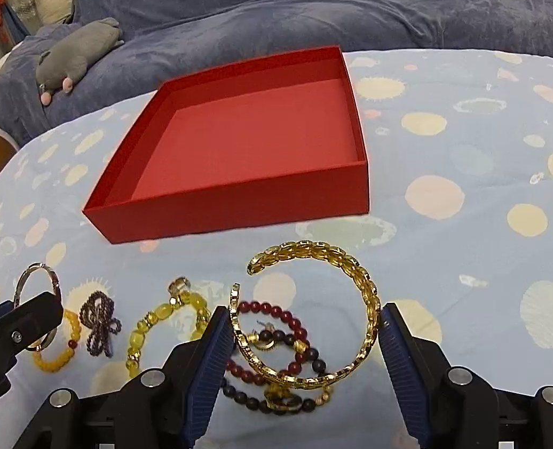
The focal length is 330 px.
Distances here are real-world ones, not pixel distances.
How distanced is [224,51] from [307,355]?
0.89 m

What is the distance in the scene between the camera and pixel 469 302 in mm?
179

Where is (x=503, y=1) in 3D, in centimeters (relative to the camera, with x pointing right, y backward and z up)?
(68.2, -67.2, 71.1)

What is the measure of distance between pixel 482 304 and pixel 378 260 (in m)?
0.08

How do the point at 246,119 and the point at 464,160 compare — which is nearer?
the point at 464,160

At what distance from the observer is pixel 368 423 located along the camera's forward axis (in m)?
0.15

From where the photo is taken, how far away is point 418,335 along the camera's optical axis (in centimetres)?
17.6

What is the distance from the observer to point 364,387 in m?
0.17

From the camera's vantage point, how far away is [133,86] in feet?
3.02

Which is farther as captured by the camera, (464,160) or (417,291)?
(464,160)

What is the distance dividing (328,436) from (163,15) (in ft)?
5.12

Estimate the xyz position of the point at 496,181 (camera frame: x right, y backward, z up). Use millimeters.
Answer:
(184, -234, 38)

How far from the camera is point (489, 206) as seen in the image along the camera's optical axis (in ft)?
0.72

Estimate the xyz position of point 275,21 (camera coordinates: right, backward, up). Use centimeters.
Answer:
(-1.6, -82.5, 58.3)

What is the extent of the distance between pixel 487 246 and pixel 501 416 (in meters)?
0.17

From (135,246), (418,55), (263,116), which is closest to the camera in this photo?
(135,246)

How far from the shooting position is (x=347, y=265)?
0.14 meters

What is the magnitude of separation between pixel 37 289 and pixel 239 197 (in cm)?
25.3

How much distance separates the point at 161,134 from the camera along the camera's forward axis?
15.79 inches

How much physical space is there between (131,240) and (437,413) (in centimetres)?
28.1

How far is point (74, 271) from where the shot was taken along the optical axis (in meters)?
0.28

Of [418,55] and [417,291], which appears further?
[418,55]

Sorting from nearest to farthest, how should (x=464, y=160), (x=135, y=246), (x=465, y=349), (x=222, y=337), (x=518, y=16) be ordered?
(x=222, y=337) < (x=465, y=349) < (x=464, y=160) < (x=135, y=246) < (x=518, y=16)
